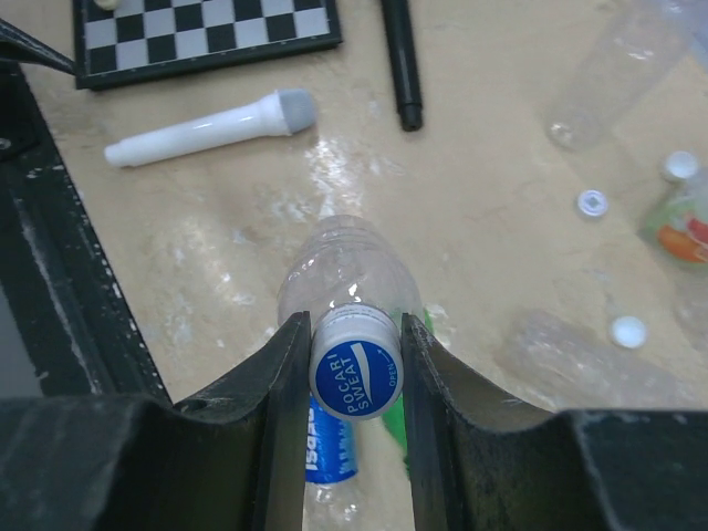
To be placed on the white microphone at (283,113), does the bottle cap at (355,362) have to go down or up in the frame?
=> up
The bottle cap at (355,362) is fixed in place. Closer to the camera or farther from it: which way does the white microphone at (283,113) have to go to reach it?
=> closer
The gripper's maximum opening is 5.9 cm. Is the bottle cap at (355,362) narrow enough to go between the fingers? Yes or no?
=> yes
